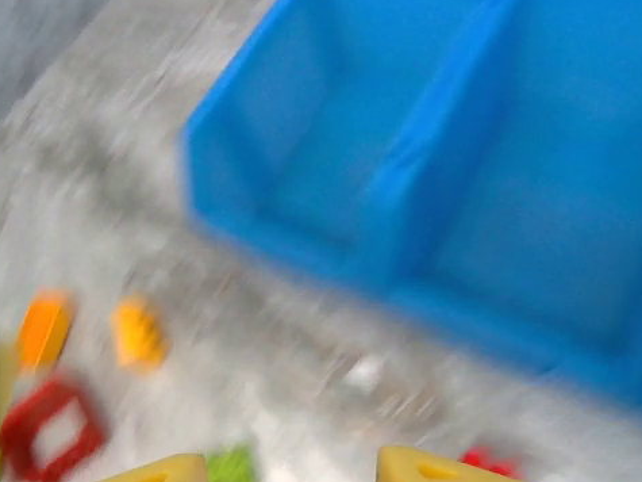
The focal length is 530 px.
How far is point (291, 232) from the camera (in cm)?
42.9
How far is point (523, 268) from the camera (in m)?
0.362
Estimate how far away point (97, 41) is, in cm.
63.7
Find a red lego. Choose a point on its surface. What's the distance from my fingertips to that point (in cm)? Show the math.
Where the fingertips would meet: pixel (291, 474), depth ~ 9.3 cm
Red lego: pixel (54, 428), depth ~ 41.1 cm
Ahead = object depth - fingertip depth = 41.1 - 9.3 = 31.8 cm
Right of the fingertips ~ -18.2 cm
Down from the fingertips ~ 8.5 cm
Total distance = sqrt(ahead**2 + right**2 + down**2) = sqrt(31.8**2 + (-18.2)**2 + 8.5**2) = 37.6 cm
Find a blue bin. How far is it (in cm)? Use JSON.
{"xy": [468, 141], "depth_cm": 36.6}
